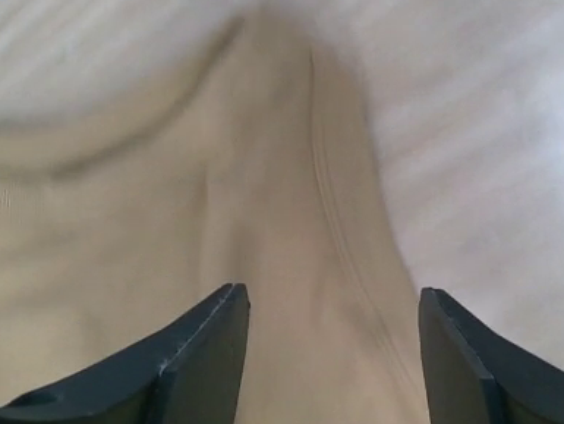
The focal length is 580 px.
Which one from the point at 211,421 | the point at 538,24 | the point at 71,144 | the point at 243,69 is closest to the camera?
the point at 211,421

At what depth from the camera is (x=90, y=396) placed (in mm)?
77

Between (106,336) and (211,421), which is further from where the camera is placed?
(106,336)

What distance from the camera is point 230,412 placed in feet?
0.414

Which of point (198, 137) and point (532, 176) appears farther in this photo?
point (198, 137)

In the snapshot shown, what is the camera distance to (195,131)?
0.842 ft

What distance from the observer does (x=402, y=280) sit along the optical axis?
24.2 centimetres

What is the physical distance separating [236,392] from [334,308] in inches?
4.96

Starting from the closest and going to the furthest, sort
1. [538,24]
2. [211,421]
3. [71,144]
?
1. [211,421]
2. [538,24]
3. [71,144]

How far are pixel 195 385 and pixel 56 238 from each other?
21.1cm

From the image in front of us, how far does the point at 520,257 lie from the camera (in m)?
0.227

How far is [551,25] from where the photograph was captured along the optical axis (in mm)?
210

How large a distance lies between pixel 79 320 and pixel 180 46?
14.1cm

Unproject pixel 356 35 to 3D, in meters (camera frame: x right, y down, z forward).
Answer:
(0.030, -0.070, 0.230)

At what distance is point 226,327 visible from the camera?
11.9cm

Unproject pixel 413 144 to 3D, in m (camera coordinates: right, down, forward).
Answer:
(0.054, -0.027, 0.231)

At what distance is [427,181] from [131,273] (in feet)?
0.473

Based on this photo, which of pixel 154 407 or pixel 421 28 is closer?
pixel 154 407

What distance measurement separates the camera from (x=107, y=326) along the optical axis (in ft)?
0.940

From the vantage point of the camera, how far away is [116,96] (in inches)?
10.42

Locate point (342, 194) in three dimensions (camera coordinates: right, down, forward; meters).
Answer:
(0.026, -0.007, 0.243)

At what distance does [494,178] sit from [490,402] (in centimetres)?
16.6

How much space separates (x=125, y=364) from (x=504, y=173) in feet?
0.585
